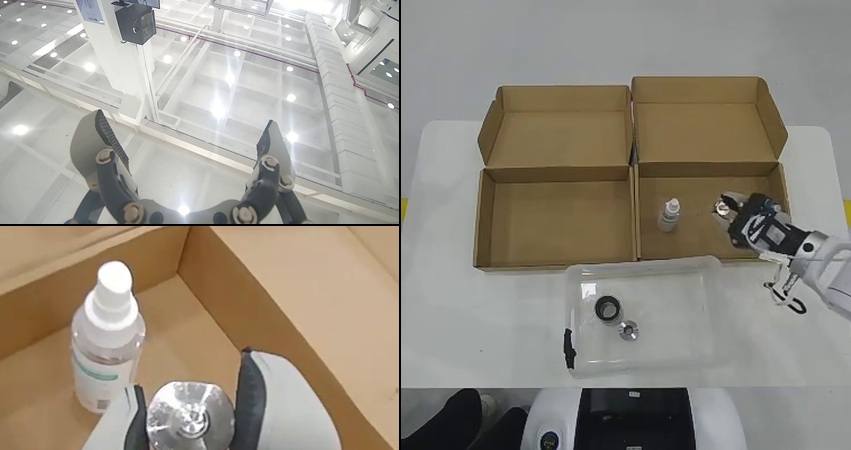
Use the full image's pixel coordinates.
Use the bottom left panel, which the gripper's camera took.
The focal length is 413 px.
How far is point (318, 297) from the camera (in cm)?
31.6
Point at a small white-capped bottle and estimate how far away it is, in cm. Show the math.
Position in the image: (106, 348)
Opposite edges: (70, 328), (142, 346)
Apparent size = √((142 − 70)² + (346 − 328)²) = 74 px
Real size ≈ 3.7 cm
Depth = focal length × real size / apparent size = 413 × 3.7 / 74 = 20.7 cm
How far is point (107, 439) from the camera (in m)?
0.105
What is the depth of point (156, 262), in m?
0.319
